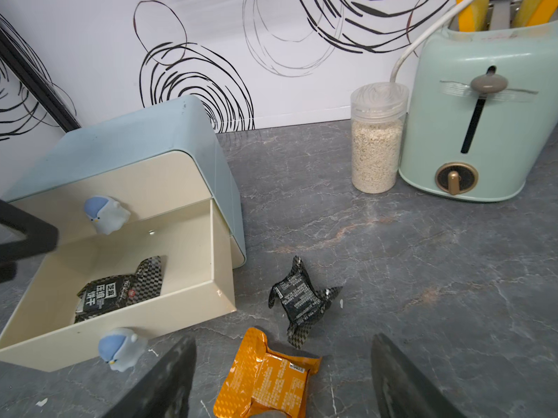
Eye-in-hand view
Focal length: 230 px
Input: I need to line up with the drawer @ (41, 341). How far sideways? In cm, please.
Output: 17.8 cm left
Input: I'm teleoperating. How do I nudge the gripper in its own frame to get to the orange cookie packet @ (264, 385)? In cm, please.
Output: 1.8 cm left, 12.5 cm down, 5.1 cm forward
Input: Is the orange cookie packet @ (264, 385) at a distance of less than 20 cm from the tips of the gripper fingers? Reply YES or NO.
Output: YES
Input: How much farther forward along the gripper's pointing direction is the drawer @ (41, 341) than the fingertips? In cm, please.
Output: Approx. 4.8 cm
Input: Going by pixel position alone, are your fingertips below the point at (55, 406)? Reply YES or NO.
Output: NO
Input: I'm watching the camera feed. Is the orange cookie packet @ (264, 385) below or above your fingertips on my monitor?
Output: Below
